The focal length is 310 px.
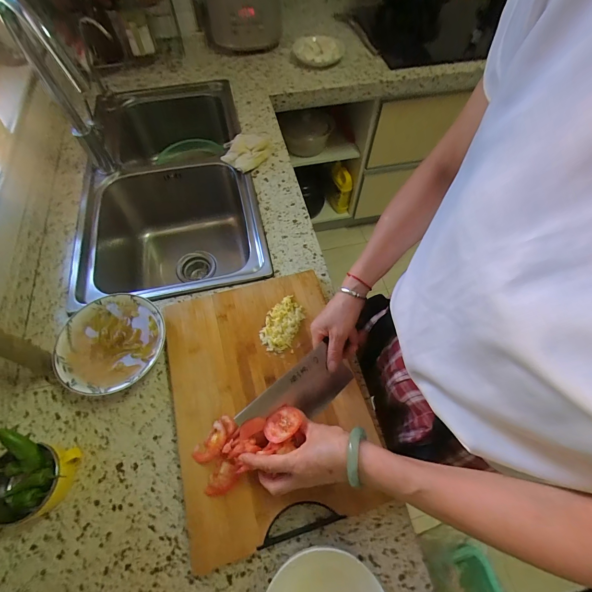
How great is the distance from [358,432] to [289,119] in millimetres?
1063

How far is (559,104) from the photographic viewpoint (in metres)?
0.189

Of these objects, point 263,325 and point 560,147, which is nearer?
point 560,147

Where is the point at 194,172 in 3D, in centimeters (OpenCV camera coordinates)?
(-27.1, -32.8, 81.3)

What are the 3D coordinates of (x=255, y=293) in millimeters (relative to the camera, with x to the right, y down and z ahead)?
(-76, -5, 573)

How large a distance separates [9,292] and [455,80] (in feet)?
4.495

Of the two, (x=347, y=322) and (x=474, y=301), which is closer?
(x=474, y=301)

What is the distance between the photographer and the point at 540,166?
194mm

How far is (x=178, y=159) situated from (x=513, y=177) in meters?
1.053

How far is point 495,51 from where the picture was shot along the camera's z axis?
261 millimetres

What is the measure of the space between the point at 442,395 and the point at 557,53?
29.2 centimetres

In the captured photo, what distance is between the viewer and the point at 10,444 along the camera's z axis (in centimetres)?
40.5

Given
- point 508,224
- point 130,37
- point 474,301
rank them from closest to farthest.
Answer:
1. point 508,224
2. point 474,301
3. point 130,37

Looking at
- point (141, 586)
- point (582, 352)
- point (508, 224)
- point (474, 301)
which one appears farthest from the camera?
point (141, 586)

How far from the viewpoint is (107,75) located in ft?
2.976

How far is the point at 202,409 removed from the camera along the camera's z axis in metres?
0.483

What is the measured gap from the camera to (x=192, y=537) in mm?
409

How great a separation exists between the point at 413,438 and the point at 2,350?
591 mm

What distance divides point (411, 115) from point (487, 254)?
1.137 metres

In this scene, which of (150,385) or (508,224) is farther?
(150,385)

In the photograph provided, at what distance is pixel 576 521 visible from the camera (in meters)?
0.253

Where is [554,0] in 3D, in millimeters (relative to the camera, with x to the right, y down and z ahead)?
(164, -187, 193)

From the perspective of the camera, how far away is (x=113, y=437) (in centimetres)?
48.3
